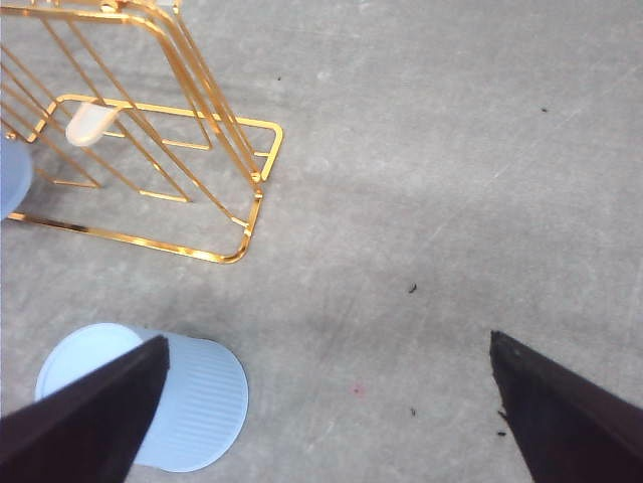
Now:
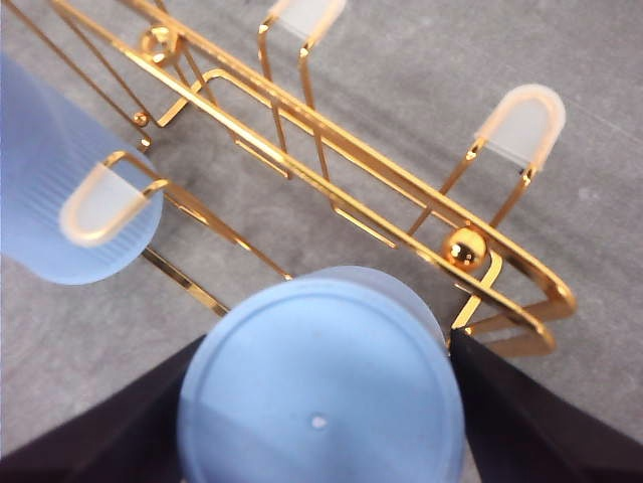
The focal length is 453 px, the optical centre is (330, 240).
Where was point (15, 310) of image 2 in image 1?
out of view
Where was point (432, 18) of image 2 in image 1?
[196, 17]
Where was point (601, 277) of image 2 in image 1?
[344, 115]
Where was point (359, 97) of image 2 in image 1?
[162, 76]
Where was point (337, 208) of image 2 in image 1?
[165, 142]
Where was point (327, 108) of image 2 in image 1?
[144, 91]
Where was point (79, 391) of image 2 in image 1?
[16, 324]
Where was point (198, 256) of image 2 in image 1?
[78, 208]
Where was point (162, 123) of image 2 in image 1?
[31, 139]
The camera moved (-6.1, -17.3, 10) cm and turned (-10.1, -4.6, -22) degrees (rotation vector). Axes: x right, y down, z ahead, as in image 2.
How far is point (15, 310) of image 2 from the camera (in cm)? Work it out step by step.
Match in image 1: out of view, so can't triangulate
Depth by eye ≈ 27.8 cm
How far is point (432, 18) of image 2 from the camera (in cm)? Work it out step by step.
Match in image 1: (196, 17)
Lens distortion: small
Without the rotation = (196, 17) rotated by (10.1, 4.6, 22) degrees = (339, -120)
Shift in y = -120 - 18 = -138 px
Pixels from centre = -120 - 240 = -360 px
Depth = (focal length × move down - pixels from centre × move ahead) / shift = (453 × (-17.3) - (-360) × 10) / (-138) = (-7836.9 - (-3600)) / (-138) = -4236.9 / (-138) = 30.7 cm
